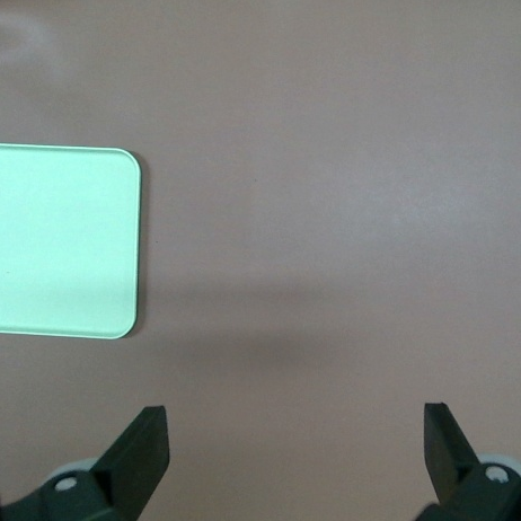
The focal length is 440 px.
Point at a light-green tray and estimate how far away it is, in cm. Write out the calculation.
Position in the image: (50, 213)
Endpoints: (45, 333), (52, 146)
Span in pixels = √((52 − 45)² + (333 − 146)²) = 187 px
Actual span ≈ 26.5 cm
Depth = focal length × actual span ÷ span in pixels = 440 × 26.5 ÷ 187 = 62.4 cm
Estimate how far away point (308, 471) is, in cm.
61.4
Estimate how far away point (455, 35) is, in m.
0.586
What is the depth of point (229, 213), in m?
0.606
